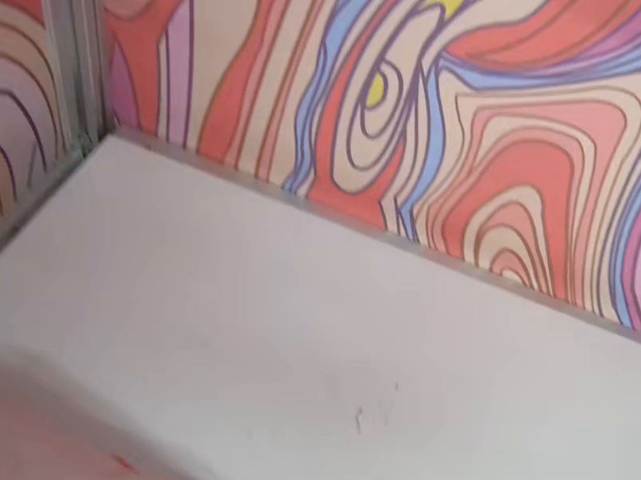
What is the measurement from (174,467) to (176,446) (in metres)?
0.015

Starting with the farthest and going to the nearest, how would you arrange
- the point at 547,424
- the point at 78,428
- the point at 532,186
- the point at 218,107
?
the point at 218,107 > the point at 532,186 > the point at 547,424 > the point at 78,428

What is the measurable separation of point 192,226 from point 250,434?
0.208m

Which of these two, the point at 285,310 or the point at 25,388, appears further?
the point at 285,310

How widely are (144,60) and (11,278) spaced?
0.236m

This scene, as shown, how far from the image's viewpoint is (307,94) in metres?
0.558

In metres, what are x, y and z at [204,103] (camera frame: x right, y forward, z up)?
(-0.110, 0.598, 0.125)

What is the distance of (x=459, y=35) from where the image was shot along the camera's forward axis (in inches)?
19.03

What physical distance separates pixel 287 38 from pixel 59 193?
0.790 feet

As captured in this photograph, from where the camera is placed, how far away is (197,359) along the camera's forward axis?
0.451 metres

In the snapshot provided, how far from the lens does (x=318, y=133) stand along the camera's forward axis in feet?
1.901

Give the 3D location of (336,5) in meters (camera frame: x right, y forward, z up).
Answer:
(0.020, 0.501, 0.189)

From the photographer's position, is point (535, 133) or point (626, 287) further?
point (626, 287)

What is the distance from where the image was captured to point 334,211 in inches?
24.68

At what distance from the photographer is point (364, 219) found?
2.052 feet

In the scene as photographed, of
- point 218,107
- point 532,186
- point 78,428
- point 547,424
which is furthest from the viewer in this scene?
point 218,107

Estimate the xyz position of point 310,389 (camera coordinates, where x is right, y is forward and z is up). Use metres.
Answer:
(-0.005, 0.451, -0.119)

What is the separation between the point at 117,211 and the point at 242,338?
0.545ft

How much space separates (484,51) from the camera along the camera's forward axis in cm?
48.3

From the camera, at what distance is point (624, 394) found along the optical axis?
51.2cm

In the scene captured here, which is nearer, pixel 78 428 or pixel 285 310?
pixel 78 428

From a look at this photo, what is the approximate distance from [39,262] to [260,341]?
7.22 inches

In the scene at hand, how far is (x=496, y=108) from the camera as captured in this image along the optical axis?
20.06 inches
